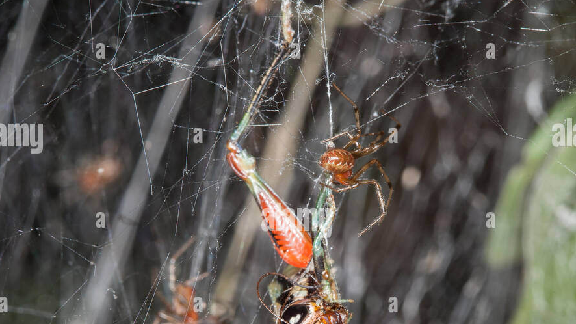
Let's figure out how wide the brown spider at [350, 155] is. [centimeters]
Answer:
0.7 cm.
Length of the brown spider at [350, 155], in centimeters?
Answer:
1.2 cm.
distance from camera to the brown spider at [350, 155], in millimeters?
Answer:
51 mm.
